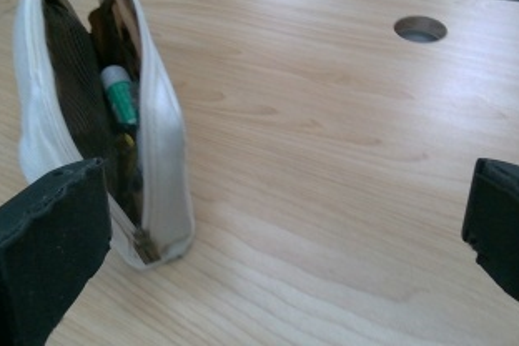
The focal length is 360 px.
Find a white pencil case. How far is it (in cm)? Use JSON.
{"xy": [147, 175], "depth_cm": 16.6}
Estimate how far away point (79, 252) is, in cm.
7.6
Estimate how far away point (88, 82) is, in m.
0.260
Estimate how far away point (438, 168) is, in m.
0.246
